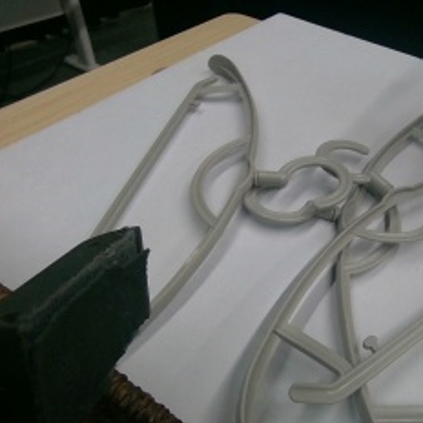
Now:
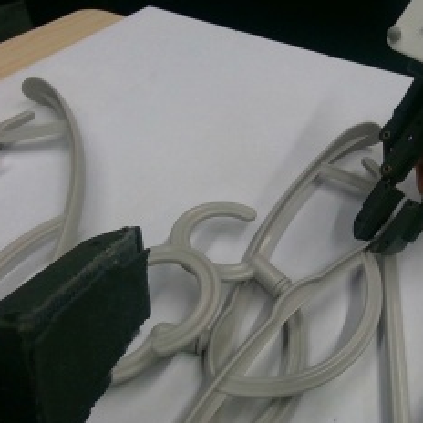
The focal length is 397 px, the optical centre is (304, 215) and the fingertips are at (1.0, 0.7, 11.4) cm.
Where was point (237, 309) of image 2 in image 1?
[357, 201]
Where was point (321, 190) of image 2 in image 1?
[413, 145]
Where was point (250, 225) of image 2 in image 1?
[365, 157]
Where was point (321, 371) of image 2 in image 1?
[413, 234]
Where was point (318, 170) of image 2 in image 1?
[411, 132]
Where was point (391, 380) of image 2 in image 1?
out of view
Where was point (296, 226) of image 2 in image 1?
[396, 161]
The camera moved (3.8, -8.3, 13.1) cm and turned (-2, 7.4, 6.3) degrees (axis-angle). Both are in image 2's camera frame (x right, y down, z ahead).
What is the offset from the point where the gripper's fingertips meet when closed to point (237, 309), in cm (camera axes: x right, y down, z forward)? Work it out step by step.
Same point in image 1: (357, 201)
Lens distortion: small
Without the rotation = (357, 201) rotated by (2, -7.4, -6.3) degrees = (303, 184)
Parallax in y = 184 − 309 = -125 px
Pixels from centre = 184 − 215 = -31 px
Depth = (focal length × move down − pixels from centre × move ahead) / parallax = (397 × (-8.3) − (-31) × 13.1) / (-125) = (-3295.1 − (-406.1)) / (-125) = -2889 / (-125) = 23.1 cm
Right of the camera = (x − centre x) × depth / focal length = (237 − 304) × 23.1 / 397 = -3.9 cm
Down from the camera = (y − centre y) × depth / focal length = (309 − 215) × 23.1 / 397 = 5.5 cm
Offset = (right, down, depth) − fingertips = (-3.9, 5.5, 23.1) − (1.0, 0.7, 11.4) = (-4.9, 4.8, 11.7) cm
Is that point where the fingertips would close? no
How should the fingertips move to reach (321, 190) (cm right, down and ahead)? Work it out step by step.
Same point in image 1: (413, 145)
Lens distortion: small
Without the rotation = (413, 145) rotated by (2, -7.4, -6.3) degrees = (351, 124)
Parallax in y = 124 − 190 = -66 px
Pixels from centre = 124 − 215 = -91 px
Depth = (focal length × move down − pixels from centre × move ahead) / parallax = (397 × (-8.3) − (-91) × 13.1) / (-66) = (-3295.1 − (-1192.1)) / (-66) = -2103 / (-66) = 31.9 cm
Right of the camera = (x − centre x) × depth / focal length = (321 − 304) × 31.9 / 397 = 1.4 cm
Down from the camera = (y − centre y) × depth / focal length = (190 − 215) × 31.9 / 397 = -2.0 cm
Offset = (right, down, depth) − fingertips = (1.4, -2.0, 31.9) − (1.0, 0.7, 11.4) = (0.4, -2.7, 20.5) cm
Is that point where the fingertips would close? no
